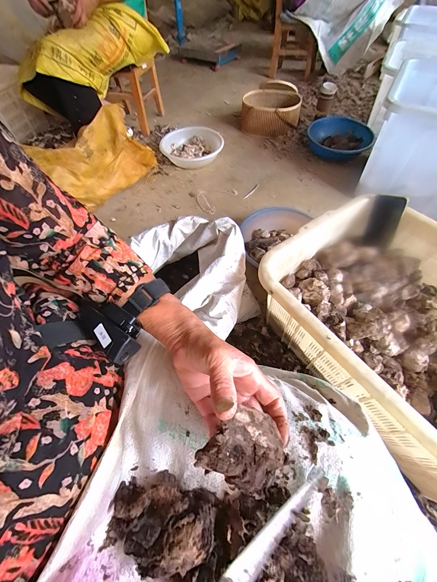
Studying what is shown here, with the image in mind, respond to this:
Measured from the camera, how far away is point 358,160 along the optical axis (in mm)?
1090

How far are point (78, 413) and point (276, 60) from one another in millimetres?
2455

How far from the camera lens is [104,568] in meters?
0.225

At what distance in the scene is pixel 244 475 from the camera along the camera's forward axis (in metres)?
0.189

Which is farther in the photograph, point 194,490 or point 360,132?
point 360,132

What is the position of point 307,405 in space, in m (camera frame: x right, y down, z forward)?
(0.096, 0.123, 0.262)

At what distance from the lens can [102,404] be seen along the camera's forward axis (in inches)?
9.60

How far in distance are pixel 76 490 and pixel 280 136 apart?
1588 mm

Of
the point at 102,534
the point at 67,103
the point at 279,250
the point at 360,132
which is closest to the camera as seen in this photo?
the point at 102,534

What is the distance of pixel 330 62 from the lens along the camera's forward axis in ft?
5.842

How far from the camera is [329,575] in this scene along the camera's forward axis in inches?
7.83

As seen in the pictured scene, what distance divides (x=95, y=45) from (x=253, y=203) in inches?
36.03

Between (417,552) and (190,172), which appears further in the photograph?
(190,172)

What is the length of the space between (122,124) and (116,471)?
46.72 inches

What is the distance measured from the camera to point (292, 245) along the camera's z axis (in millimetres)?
585

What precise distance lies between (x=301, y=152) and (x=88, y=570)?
1516 millimetres

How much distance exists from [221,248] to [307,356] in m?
0.334

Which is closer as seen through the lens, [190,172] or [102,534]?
[102,534]

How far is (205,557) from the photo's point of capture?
0.705ft

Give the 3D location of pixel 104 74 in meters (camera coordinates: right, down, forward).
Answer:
(-0.516, -0.976, 1.104)

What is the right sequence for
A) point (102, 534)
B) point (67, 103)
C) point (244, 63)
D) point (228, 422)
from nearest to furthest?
point (228, 422) → point (102, 534) → point (67, 103) → point (244, 63)

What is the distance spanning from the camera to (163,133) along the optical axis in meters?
1.437

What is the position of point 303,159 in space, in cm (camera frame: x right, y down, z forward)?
(43.3, -67.5, 125.3)
